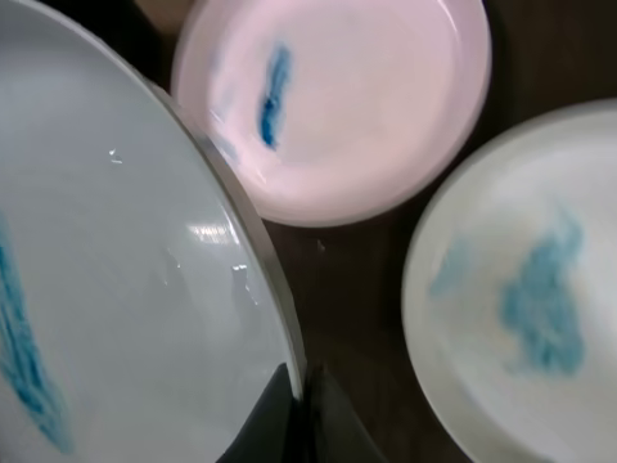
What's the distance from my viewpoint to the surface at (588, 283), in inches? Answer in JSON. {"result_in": 8.4}
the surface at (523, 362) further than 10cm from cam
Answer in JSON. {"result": true}
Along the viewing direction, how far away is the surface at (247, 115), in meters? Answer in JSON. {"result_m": 0.271}
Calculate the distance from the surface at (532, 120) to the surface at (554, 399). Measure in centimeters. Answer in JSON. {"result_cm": 14.5}
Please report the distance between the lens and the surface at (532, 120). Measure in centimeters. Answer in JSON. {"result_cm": 22.2}
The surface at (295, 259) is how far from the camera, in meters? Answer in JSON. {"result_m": 0.255}
